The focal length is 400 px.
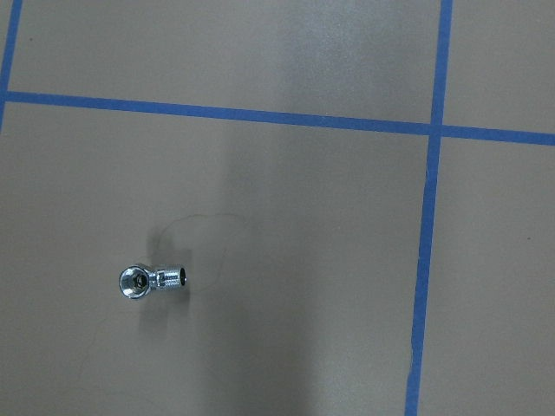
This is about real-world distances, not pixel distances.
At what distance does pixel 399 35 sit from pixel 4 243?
0.407 m

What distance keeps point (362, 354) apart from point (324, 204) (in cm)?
13.1

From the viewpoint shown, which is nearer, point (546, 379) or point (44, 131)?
point (546, 379)

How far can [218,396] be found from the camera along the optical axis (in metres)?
0.344

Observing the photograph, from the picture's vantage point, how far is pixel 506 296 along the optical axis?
1.091ft

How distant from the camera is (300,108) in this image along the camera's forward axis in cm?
35.9

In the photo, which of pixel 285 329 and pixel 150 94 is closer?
pixel 285 329

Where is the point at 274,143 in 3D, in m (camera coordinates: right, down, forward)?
(-0.003, -0.057, 0.358)

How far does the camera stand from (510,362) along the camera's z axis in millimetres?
328

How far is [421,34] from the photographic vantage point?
35.5cm

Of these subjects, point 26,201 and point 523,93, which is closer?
point 523,93

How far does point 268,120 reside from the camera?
36.0 cm

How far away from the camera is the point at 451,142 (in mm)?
346

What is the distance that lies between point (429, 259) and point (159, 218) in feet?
0.783

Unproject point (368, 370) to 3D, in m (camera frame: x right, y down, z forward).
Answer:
(0.077, 0.138, 0.336)

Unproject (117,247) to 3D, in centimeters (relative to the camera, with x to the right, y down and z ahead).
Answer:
(-14.5, 3.7, 36.2)

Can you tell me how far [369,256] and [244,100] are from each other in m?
0.178

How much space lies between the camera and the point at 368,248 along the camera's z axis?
345 mm

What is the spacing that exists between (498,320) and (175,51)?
14.52 inches

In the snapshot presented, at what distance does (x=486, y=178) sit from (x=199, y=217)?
0.824 feet

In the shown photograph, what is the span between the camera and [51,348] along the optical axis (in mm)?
359
